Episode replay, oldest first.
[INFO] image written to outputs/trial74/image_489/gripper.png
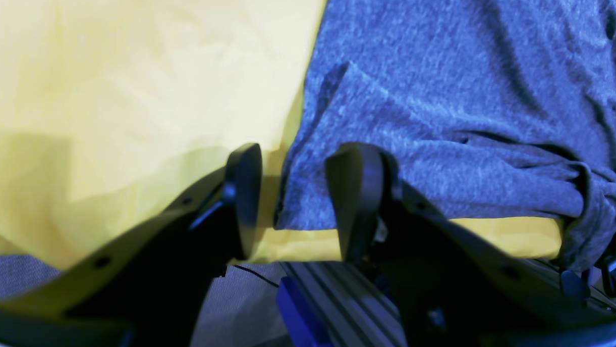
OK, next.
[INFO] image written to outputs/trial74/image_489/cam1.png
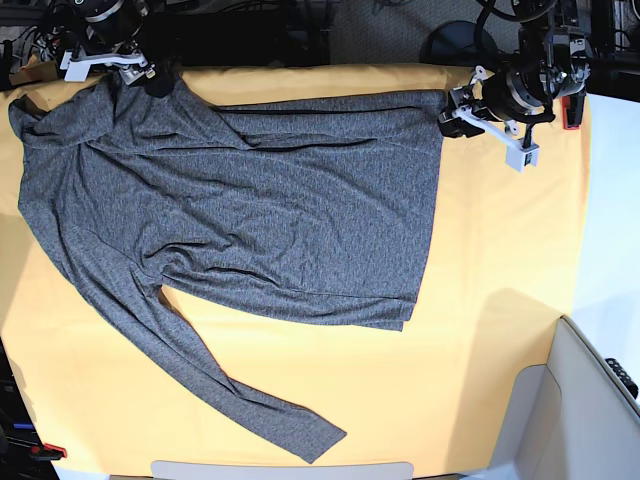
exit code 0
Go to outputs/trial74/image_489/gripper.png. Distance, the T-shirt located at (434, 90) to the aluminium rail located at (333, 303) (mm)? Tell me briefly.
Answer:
approx 314 millimetres
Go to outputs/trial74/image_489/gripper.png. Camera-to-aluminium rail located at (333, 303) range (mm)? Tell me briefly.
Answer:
I'd say 385 millimetres.
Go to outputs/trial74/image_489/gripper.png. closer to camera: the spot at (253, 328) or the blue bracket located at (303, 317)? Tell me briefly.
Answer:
I'd say the blue bracket located at (303, 317).
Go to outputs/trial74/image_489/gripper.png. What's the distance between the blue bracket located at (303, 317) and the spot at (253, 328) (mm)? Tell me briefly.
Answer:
Best guess: 601 millimetres.
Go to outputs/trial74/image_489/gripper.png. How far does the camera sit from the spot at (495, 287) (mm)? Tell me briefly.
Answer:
55 millimetres from the camera.
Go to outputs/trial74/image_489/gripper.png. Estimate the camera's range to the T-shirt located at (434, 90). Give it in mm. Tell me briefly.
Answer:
Its depth is about 188 millimetres.
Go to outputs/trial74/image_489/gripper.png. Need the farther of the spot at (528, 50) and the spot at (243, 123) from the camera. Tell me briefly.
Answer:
The spot at (528, 50) is deeper.
